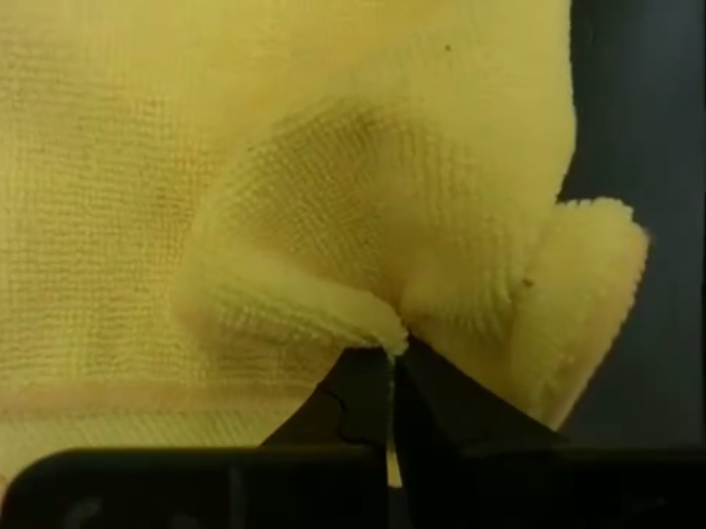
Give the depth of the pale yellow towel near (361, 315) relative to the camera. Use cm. Approx. 9.8 cm.
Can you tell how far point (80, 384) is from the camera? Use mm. Approx. 100 mm.
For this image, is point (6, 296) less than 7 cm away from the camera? No.
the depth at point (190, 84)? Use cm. Approx. 10.5 cm.
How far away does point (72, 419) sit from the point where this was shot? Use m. Approx. 0.101 m.
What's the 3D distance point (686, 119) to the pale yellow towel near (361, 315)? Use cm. Approx. 12.8 cm.
